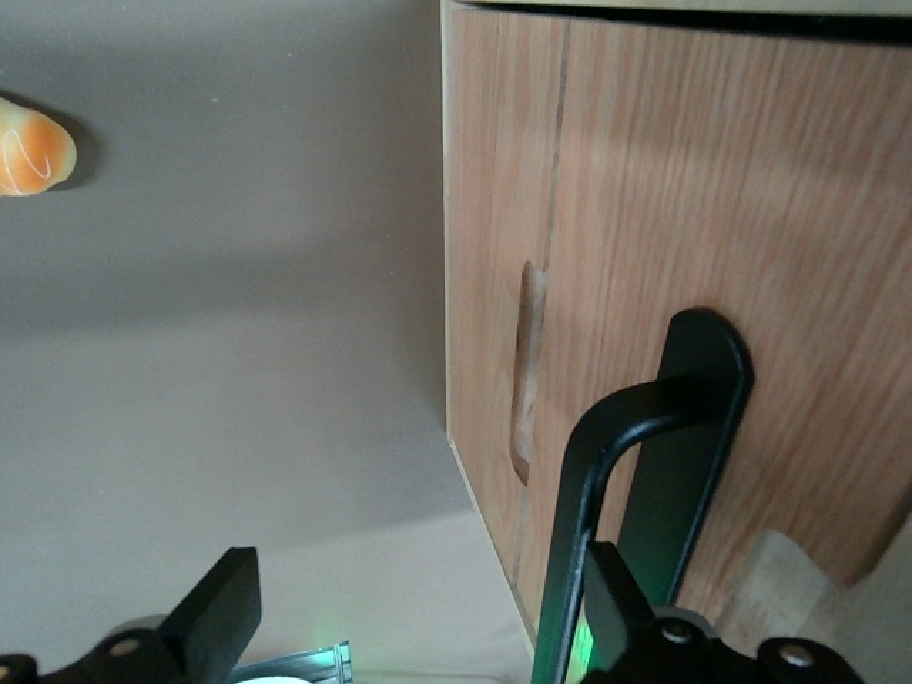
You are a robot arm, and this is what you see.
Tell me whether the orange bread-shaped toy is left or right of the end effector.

Left, judging by the image.

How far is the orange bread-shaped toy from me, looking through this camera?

27.1 centimeters from the camera.

